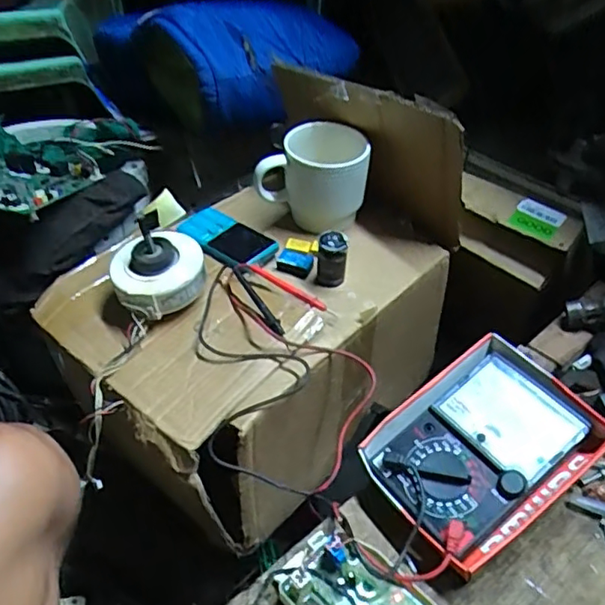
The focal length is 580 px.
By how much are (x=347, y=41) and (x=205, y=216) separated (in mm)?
370

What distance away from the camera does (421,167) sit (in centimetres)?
60.6

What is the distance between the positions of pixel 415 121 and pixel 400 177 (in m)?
0.072

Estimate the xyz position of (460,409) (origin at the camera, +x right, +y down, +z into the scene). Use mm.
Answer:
(132, 89, 481)

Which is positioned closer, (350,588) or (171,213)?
(350,588)

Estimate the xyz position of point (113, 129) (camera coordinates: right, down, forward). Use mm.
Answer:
(-239, -219, 728)

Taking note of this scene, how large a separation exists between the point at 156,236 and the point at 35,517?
0.903 feet

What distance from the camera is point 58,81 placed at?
0.919 meters

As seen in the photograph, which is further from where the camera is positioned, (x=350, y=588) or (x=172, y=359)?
(x=172, y=359)

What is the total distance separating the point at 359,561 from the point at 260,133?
55.7cm

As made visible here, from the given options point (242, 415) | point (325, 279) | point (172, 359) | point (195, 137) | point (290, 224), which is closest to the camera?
point (242, 415)

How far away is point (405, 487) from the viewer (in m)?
0.452

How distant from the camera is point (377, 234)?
2.191 feet

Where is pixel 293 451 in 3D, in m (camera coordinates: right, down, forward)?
(-0.008, 0.146, 0.562)

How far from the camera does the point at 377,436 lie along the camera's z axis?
18.71 inches

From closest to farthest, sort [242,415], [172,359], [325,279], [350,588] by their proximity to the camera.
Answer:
[350,588], [242,415], [172,359], [325,279]

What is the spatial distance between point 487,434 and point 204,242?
0.360 meters

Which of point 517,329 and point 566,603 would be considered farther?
point 517,329

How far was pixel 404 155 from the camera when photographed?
609mm

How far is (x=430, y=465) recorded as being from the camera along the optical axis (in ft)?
1.493

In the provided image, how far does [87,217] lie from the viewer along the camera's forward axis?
0.700 metres

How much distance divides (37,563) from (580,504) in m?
0.415

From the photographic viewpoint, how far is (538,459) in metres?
0.436
